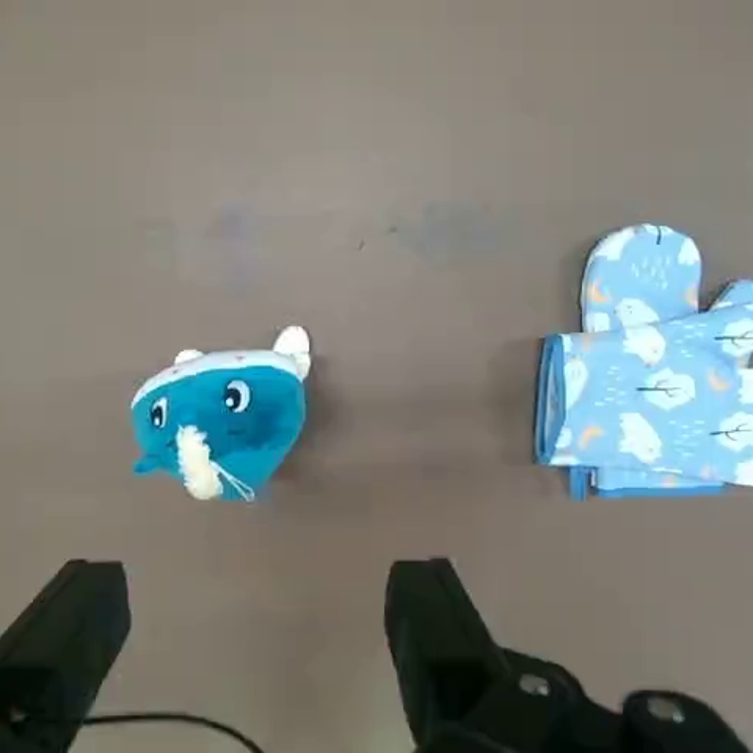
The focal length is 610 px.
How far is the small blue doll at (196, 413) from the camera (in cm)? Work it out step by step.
Physical size ~ 13.6 cm
Edge pixels: (132, 413), (305, 413)
Apparent size = 305 - 132 = 173 px
Distance from the camera = focal length * physical size / apparent size = 610 * 13.6 / 173 = 48.0 cm
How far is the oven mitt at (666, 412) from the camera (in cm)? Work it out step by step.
Physical size ~ 16.1 cm
Edge pixels: (666, 322), (666, 483)
Apparent size = 483 - 322 = 161 px
Distance from the camera = focal length * physical size / apparent size = 610 * 16.1 / 161 = 61.0 cm
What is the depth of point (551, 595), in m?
0.64
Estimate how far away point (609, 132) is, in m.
0.56
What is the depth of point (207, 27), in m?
0.57
